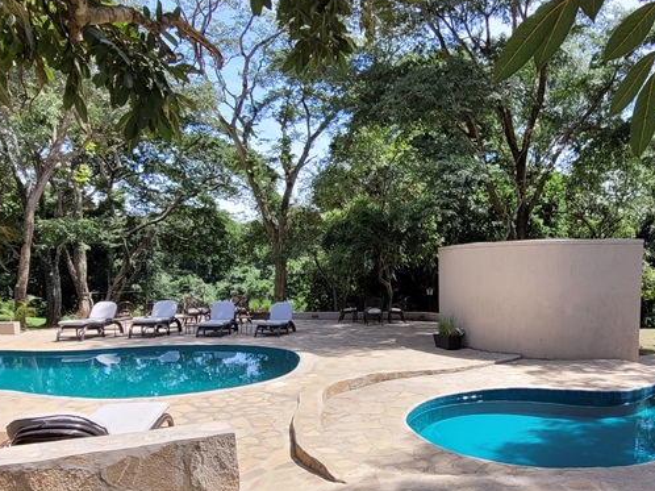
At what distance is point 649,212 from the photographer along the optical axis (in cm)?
1675

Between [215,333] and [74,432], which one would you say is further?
[215,333]

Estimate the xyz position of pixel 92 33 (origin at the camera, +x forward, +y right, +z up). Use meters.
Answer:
(2.80, -1.05, 0.93)

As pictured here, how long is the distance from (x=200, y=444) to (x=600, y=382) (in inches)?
281

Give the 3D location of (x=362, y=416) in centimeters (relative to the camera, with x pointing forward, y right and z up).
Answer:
(619, 47, -221)

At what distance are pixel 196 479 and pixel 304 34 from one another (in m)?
2.75

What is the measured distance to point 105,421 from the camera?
14.1ft

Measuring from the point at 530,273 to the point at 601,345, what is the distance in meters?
2.18

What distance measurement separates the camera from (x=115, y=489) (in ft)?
10.2

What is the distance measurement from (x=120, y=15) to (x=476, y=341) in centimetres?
1024

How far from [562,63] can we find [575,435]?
10185 mm

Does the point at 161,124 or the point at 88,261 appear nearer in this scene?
the point at 161,124

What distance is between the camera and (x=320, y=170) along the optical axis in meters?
17.8

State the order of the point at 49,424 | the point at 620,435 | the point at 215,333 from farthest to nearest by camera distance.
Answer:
1. the point at 215,333
2. the point at 620,435
3. the point at 49,424

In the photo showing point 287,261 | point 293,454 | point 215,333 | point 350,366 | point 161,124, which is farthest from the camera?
point 287,261

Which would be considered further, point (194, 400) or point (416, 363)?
point (416, 363)

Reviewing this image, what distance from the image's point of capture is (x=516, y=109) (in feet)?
47.5

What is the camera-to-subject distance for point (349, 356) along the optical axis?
10.4 m

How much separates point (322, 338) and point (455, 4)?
29.3 feet

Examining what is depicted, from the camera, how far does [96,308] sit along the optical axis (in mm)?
16233

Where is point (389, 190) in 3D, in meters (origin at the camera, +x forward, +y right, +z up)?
(15.51, 2.00, 1.47)

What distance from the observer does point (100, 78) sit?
3209mm

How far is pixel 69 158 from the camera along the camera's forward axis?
773 inches
